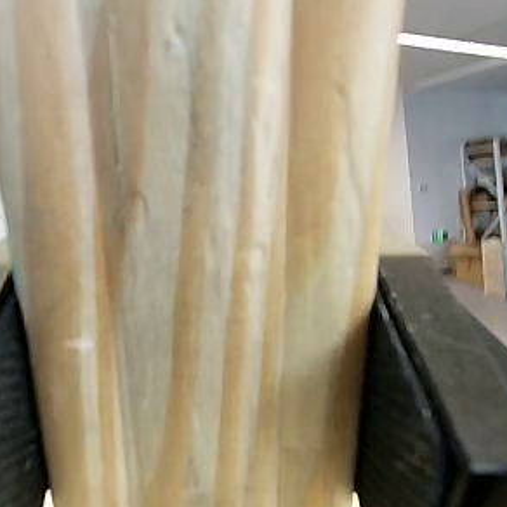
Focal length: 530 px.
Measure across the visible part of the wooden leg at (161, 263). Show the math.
Real size ~ 4.6 cm
Edges: (18, 286), (378, 230)
Apparent size = sqrt((378 - 18)**2 + (286 - 230)**2) = 364 px
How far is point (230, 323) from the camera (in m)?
0.07
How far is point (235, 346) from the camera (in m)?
0.07
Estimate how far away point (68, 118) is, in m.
0.06
